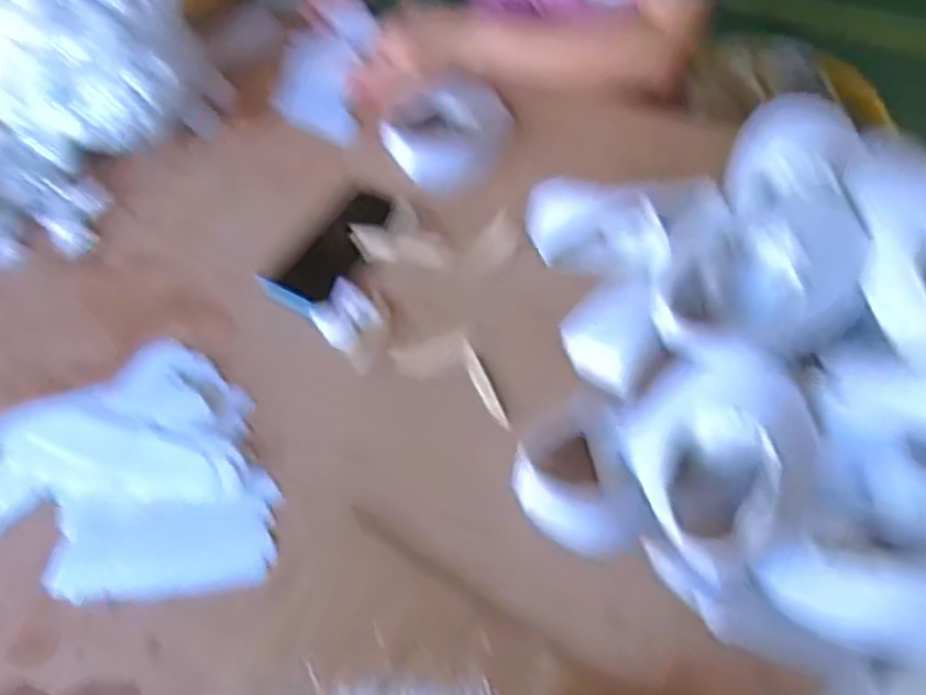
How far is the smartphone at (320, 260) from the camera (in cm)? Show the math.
Edge pixels: (278, 301), (389, 200)
Real size across the line of sight ~ 14.3 cm
Size in the image = sqrt((389 - 278)**2 + (301 - 200)**2) = 150 px
Focal length ~ 830 px
Depth = focal length * real size / size in the image = 830 * 14.3 / 150 = 79.1 cm
